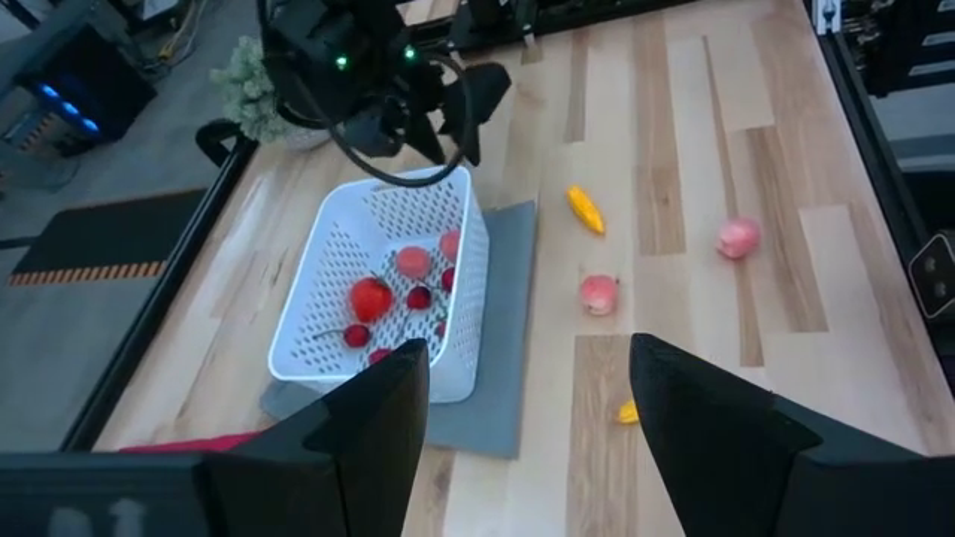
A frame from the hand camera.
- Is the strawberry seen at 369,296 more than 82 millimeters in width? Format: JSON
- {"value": false}
